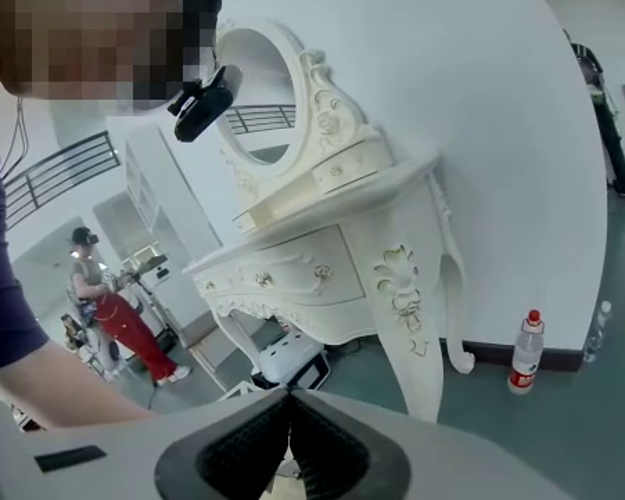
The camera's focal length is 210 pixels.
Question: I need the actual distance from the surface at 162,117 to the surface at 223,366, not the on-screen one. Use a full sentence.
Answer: Measured in 3D, the distance from the surface at 162,117 to the surface at 223,366 is 183.2 cm.

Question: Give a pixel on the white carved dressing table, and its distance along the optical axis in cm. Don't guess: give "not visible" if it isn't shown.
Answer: 329,251, 29.0 cm

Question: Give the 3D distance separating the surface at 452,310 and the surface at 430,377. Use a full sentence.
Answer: The 3D distance between the surface at 452,310 and the surface at 430,377 comes to 35.9 cm.

